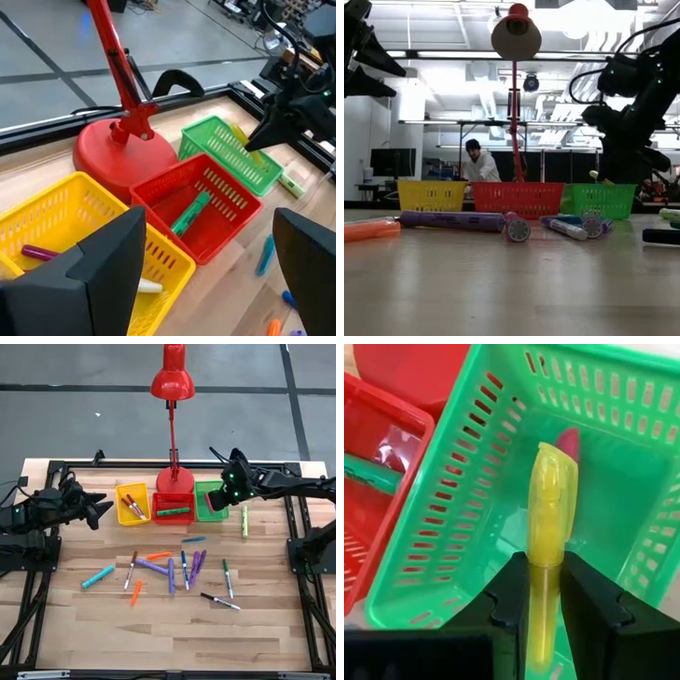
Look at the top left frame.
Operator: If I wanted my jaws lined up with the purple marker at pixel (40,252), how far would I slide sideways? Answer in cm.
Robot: About 14.7 centimetres left.
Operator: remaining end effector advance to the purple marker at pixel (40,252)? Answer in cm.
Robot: 13.9 centimetres in the pointing direction.
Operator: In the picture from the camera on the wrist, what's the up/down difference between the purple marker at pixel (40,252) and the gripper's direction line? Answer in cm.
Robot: Offset is 11.2 centimetres down.
